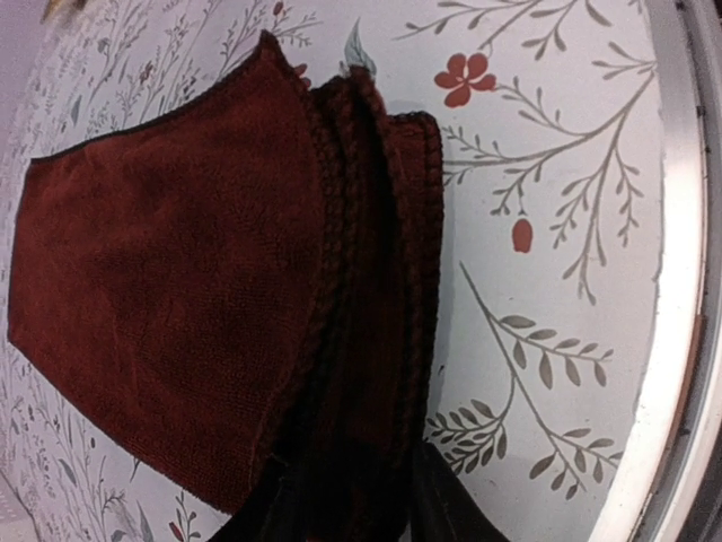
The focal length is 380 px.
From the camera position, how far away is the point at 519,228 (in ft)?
0.30

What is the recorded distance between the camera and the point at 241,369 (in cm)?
11.2

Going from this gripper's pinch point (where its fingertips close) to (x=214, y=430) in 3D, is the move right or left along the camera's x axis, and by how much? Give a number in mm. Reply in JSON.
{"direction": "left", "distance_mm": 48}

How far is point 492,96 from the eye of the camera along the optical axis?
0.316 ft

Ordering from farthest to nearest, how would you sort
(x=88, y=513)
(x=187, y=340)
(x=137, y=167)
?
(x=88, y=513)
(x=137, y=167)
(x=187, y=340)

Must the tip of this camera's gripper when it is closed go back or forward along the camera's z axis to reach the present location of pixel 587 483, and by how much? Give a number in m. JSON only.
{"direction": "back", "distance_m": 0.019}

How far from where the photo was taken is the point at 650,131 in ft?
0.25

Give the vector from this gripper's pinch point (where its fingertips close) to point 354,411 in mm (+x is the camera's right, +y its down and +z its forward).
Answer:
(-1, -13, 3)

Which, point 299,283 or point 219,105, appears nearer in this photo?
point 299,283

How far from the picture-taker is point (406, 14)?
11.1 cm

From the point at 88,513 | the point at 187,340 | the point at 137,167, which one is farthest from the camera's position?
the point at 88,513

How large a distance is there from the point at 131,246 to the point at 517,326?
14.6 centimetres

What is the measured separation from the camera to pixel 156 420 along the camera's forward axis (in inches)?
5.05

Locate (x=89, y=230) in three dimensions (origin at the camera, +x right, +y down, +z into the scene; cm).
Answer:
(-13.8, -1.8, 16.4)

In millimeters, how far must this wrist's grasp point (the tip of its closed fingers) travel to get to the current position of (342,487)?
11

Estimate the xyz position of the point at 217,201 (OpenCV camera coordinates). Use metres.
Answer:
(-0.047, -0.021, 0.121)

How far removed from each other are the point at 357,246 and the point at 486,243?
33 mm

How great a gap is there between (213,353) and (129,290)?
5.7cm

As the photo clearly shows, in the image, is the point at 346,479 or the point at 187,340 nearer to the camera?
the point at 346,479

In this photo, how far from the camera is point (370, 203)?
0.10 metres

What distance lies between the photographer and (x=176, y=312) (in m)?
0.13

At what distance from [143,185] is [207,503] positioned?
127 mm

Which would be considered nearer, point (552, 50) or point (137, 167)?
point (552, 50)

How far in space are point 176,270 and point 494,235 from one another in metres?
0.11

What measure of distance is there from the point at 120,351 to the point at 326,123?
129 mm

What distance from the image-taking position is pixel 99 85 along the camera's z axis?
217mm

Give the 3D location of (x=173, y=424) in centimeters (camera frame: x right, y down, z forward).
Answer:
(-6.9, 5.9, 12.4)
